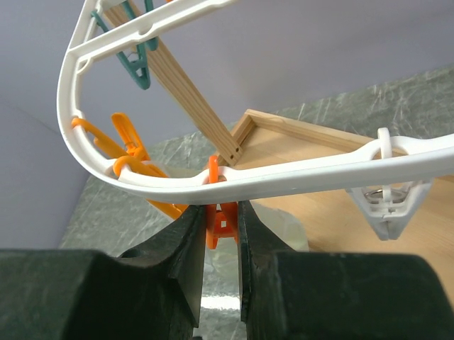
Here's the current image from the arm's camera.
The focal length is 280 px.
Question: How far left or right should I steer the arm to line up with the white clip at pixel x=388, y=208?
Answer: 67mm right

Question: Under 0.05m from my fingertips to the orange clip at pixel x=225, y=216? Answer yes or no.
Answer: yes

